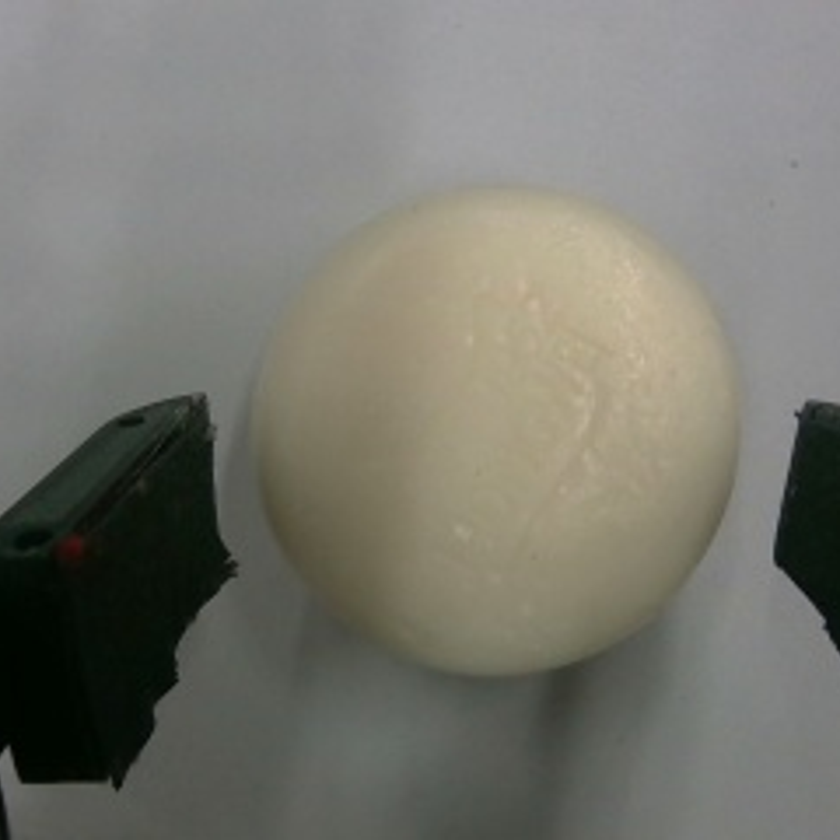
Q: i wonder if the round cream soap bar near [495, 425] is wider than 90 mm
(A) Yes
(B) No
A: B
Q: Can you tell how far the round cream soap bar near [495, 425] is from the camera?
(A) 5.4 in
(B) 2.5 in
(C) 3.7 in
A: C
